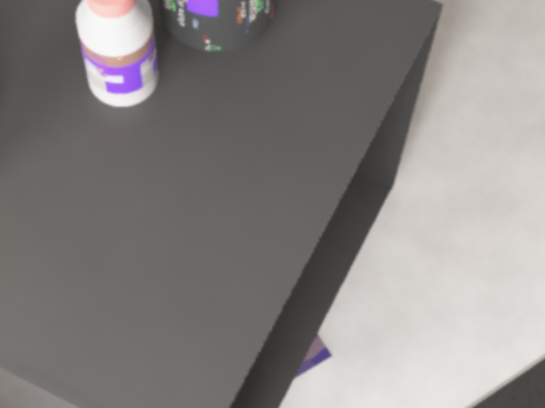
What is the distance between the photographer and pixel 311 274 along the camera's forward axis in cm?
103.3

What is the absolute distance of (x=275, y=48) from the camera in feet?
2.667

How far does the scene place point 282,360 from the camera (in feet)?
3.274

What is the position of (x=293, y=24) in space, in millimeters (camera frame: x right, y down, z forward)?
(14, -123, 822)

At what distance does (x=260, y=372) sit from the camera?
993 mm

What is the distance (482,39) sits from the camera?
1155 mm

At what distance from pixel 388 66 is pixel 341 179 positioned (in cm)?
9.2

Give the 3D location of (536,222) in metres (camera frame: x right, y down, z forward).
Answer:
(0.234, 0.017, 1.071)

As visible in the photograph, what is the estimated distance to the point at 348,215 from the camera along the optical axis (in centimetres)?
105.9

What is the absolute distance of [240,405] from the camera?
98.0cm

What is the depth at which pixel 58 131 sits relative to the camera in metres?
0.780

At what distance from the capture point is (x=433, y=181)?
1.086m

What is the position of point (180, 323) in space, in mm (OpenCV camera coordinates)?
(-56, 72, 724)
